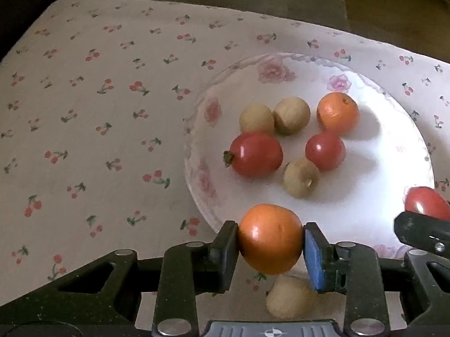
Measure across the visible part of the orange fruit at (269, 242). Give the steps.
Real size ≈ 3.2 cm
Edges: (266, 273), (274, 205)
Apparent size = √((274 − 266)² + (273 − 205)²) = 68 px
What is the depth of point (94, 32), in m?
0.282
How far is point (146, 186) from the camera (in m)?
0.213
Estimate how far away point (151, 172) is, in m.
0.219
